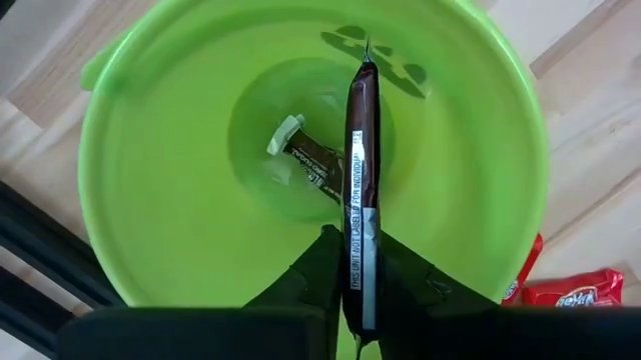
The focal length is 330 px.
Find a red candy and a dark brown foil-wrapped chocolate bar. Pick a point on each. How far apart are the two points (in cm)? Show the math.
Red candy: at (591, 289), depth ≈ 24.9 cm
Dark brown foil-wrapped chocolate bar: at (362, 221), depth ≈ 8.2 cm
Offset across the image ≈ 21.1 cm
Depth offset = 24.9 − 8.2 = 16.7 cm
Straight-line distance = √(offset across the image² + depth offset²) = √(21.1² + 16.7²) = 26.9 cm
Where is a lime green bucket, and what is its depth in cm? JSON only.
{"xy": [221, 66], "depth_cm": 13.2}
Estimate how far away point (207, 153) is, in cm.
16.8
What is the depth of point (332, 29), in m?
0.138
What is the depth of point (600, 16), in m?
0.200
